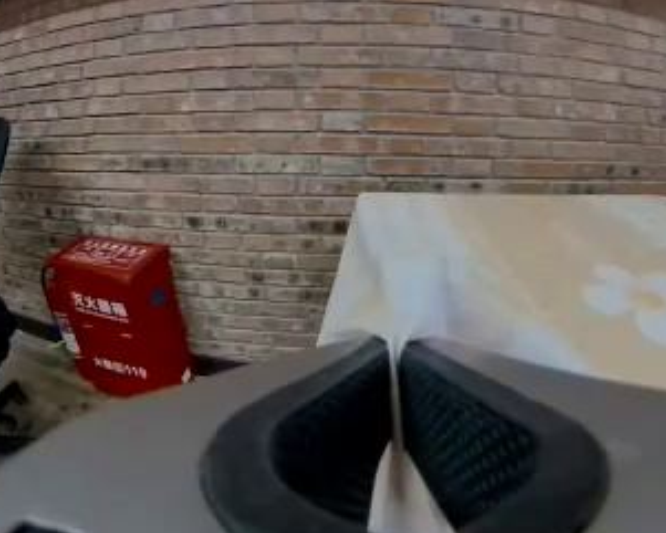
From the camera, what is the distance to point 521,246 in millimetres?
472

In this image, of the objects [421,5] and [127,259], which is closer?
[421,5]

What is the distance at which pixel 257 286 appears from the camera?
3.665ft

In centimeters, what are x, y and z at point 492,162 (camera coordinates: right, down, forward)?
(44.9, -28.1, 84.1)

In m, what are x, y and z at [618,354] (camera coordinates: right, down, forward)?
(0.255, 0.099, 0.251)

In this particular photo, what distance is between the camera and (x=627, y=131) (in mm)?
736

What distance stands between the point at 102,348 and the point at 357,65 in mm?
1200

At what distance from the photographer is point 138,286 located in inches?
37.67

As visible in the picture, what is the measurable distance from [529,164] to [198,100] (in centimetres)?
98.8

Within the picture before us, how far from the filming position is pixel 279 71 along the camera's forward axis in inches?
31.47

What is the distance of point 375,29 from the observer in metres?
0.716

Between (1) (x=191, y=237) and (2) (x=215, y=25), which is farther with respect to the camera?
(1) (x=191, y=237)

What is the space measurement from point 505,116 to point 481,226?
1.487ft

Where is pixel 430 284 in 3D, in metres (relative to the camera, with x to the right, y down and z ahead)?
(0.117, 0.024, 0.403)

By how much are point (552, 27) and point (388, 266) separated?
33.40 inches

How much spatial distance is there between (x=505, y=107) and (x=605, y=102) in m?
0.342

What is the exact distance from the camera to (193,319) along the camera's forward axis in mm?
1221

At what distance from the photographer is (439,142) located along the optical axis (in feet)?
2.737

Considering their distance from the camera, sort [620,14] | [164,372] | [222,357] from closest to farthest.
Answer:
[620,14] < [164,372] < [222,357]

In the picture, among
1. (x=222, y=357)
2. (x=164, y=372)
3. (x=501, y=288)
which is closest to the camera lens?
(x=501, y=288)

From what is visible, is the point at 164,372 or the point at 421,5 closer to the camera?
the point at 421,5

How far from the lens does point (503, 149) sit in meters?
0.819

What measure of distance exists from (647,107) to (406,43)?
82.0 cm
